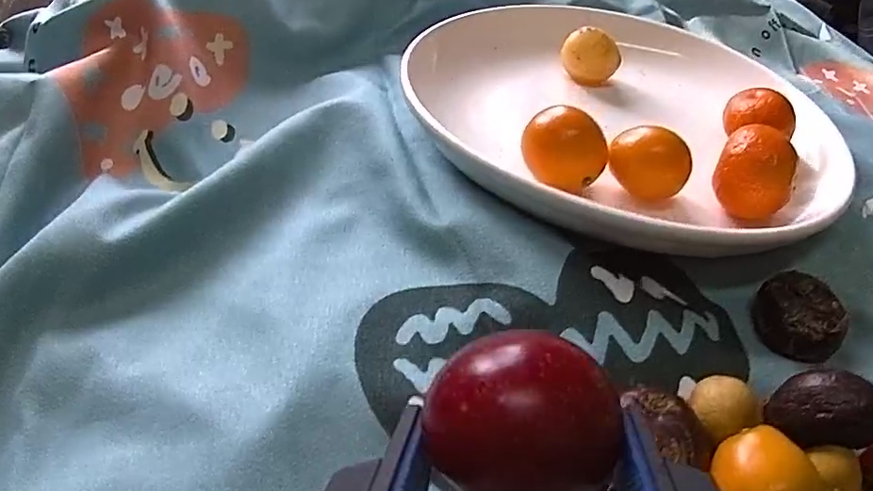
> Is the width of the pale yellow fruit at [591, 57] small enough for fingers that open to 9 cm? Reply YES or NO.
YES.
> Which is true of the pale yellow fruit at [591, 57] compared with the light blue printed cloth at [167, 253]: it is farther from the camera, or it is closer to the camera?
farther
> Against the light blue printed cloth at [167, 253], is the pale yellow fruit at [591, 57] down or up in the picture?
up
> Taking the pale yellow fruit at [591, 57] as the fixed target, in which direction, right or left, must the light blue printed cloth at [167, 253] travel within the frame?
right
